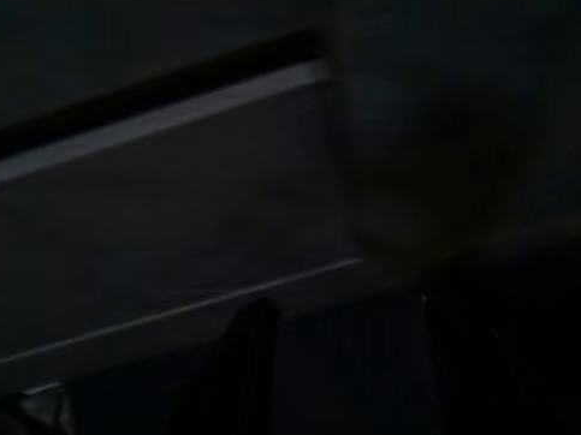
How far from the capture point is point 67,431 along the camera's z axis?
759 millimetres

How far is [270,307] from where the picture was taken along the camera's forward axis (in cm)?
10.1

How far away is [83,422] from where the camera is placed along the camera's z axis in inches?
29.21

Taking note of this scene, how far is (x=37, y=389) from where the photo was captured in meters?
0.773
